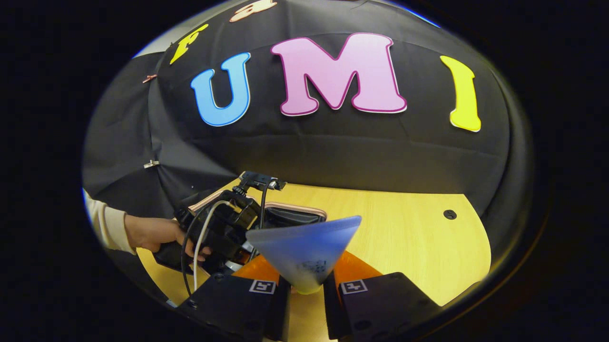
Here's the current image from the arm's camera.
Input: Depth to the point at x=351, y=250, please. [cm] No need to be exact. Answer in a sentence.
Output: In this image, the depth of the point at x=351, y=250 is roughly 32 centimeters.
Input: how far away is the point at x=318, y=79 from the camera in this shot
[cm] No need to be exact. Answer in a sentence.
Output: The camera is separated from the point at x=318, y=79 by 33 centimeters.
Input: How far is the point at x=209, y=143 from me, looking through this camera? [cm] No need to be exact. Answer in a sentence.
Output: The distance from the camera to the point at x=209, y=143 is 57 centimeters.
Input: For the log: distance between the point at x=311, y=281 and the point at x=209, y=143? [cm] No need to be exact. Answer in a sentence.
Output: The estimated distance from the point at x=209, y=143 to the point at x=311, y=281 is 70 centimeters.
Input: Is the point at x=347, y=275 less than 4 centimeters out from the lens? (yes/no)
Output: No
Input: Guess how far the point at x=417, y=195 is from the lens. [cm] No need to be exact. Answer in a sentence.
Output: The z-distance from the camera to the point at x=417, y=195 is 45 centimeters.
